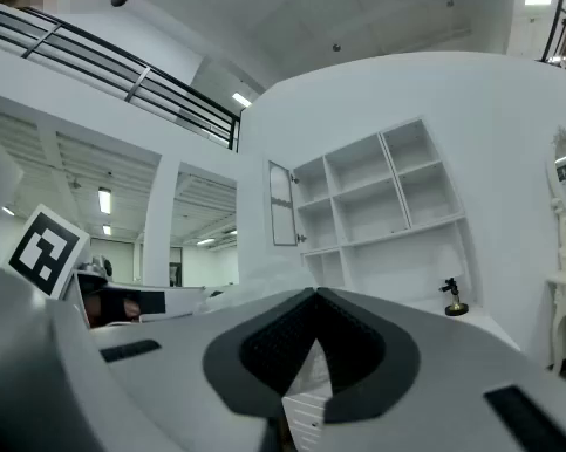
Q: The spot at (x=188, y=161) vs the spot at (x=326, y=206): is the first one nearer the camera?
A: Nope
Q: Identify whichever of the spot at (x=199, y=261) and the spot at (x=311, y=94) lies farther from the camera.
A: The spot at (x=199, y=261)
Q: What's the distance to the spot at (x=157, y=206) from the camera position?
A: Around 1.63 m
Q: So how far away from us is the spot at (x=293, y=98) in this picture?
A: Around 1.90 m
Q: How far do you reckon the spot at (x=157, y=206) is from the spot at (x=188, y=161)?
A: Around 0.67 m
